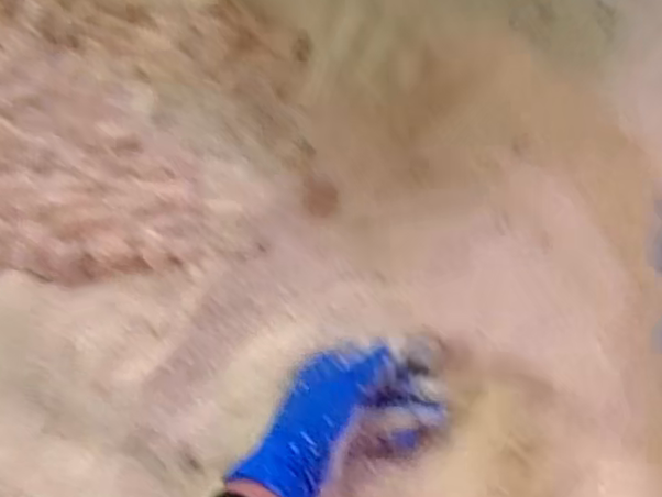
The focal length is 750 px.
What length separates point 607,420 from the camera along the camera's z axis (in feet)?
1.692

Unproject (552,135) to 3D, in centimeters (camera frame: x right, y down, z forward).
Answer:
(15.6, -7.8, 55.2)

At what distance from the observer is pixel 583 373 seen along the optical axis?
52.4 cm

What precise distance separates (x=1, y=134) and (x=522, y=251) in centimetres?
40.1

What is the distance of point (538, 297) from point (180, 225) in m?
0.264

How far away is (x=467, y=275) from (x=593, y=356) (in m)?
0.103

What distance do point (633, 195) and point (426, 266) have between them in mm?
150

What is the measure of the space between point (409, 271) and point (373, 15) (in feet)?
0.603

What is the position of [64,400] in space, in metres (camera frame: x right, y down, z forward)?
(-0.201, 0.115, 0.540)

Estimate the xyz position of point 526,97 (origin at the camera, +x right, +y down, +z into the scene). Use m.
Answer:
(0.137, -0.106, 0.552)

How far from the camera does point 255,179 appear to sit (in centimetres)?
54.5

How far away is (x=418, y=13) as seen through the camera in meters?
0.548

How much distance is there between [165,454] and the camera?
53.5cm

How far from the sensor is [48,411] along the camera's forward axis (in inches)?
21.21

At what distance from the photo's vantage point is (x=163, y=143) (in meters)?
0.547

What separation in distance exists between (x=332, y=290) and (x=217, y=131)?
14.2 centimetres

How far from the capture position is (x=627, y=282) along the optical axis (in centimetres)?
53.9

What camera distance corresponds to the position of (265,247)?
0.547 metres
